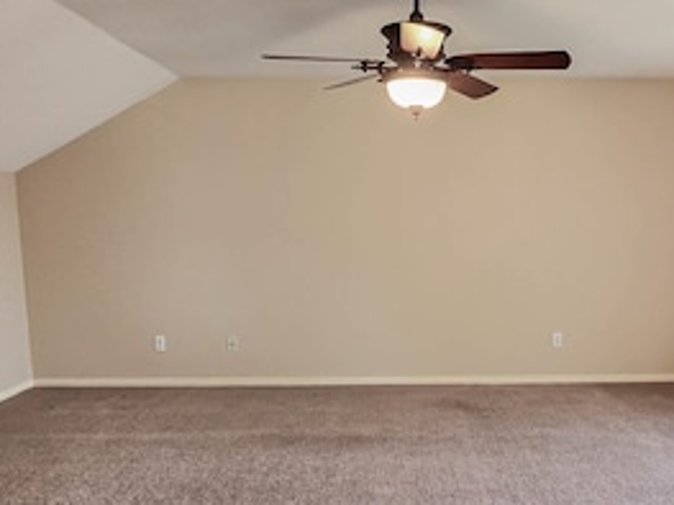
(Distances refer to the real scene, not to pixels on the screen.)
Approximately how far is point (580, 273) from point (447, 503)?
110 inches

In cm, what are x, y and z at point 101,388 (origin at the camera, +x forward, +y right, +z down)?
(541, -188, 116)

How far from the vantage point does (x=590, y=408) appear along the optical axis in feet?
14.5

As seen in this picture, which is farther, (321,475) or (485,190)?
(485,190)

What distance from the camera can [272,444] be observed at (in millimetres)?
3963

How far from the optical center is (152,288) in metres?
5.43

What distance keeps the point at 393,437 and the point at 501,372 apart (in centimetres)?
162

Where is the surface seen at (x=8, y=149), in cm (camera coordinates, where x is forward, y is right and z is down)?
(496, -226, -66)

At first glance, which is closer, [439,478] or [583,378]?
[439,478]

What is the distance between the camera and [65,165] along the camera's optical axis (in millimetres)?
5453

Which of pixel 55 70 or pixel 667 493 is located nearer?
pixel 667 493

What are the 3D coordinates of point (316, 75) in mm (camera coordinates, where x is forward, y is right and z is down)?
(5138, -105, -1293)

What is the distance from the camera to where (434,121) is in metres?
5.18

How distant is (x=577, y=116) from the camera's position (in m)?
5.11

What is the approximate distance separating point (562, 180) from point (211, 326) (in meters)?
3.12

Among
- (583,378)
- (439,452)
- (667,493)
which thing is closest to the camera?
(667,493)

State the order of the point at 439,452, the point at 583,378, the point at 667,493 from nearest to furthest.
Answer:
the point at 667,493
the point at 439,452
the point at 583,378

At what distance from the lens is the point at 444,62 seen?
300 centimetres

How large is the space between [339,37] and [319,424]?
2.49m

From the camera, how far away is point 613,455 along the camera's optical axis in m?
3.53

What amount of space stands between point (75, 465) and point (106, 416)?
0.91m

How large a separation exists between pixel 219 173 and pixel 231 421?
6.62 ft

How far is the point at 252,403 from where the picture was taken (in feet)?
16.0
